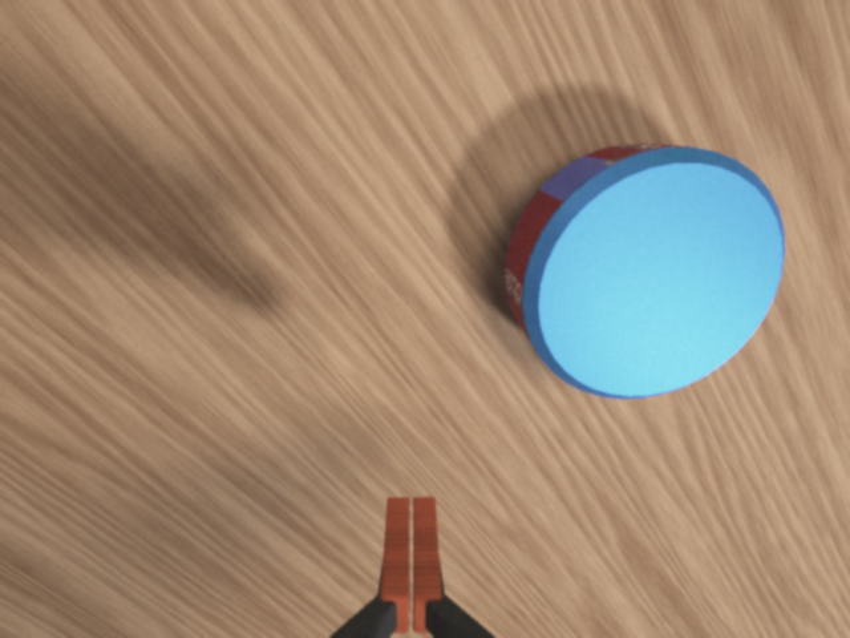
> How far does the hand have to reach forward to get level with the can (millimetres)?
Roughly 38mm
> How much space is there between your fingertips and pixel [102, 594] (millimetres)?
Roughly 208mm
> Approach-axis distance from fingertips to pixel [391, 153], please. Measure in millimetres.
Roughly 71mm
